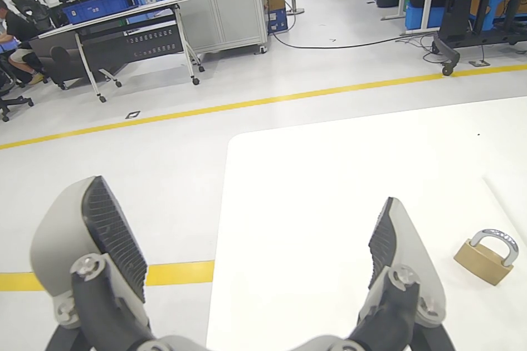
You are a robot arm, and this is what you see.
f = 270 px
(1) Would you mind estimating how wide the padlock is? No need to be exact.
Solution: 5 cm
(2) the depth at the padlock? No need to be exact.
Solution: 26 cm
